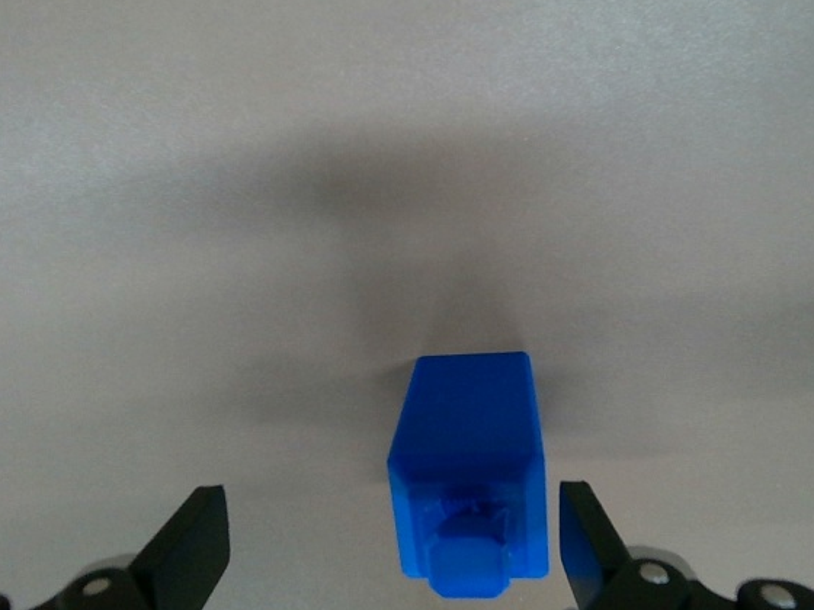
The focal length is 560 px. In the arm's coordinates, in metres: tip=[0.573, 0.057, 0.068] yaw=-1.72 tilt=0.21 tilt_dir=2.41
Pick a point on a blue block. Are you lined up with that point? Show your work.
Blue block: pixel (470, 484)
Spot straight below the gripper: (403, 460)
Offset right in the picture ≈ 0.019 m
Offset up in the picture ≈ -0.001 m
Picture right, in the arm's axes = (cos(yaw), sin(yaw)) = (cos(-1.72), sin(-1.72)) = (-0.149, -0.989)
Picture up, in the arm's axes = (-sin(yaw), cos(yaw)) = (0.989, -0.149)
Move = offset right · picture right + offset up · picture up = 0.019 · (-0.149, -0.989) + (-0.001) · (0.989, -0.149) = (-0.004, -0.019) m
Goal = tip + move = (0.573, 0.057) + (-0.004, -0.019) = (0.569, 0.038) m
Distance to move = √((-0.004)² + (-0.019)²) = 0.019 m
Lined up (within 0.02 m)? 0.019 < 0.02, so yes
